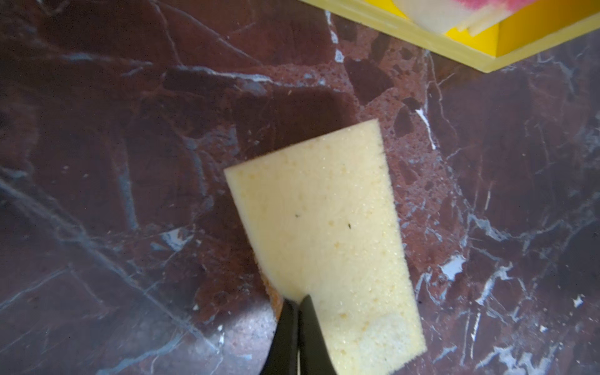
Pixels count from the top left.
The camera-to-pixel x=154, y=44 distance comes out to 9.2 cm.
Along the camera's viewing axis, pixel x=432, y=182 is 13.8 cm out.
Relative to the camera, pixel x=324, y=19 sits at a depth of 11.3 cm.
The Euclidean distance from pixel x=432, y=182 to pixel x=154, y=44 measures 16.8 cm.
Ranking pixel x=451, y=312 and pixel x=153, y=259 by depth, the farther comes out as pixel x=451, y=312.
